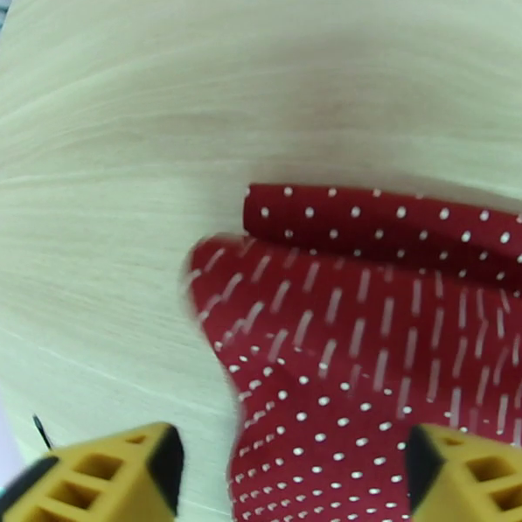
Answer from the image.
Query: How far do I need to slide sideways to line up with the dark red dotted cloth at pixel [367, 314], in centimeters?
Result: 2.5 centimeters to the right
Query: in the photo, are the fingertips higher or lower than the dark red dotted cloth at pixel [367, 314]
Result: lower
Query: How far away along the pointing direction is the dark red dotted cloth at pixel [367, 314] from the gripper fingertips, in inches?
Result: about 1.8 inches
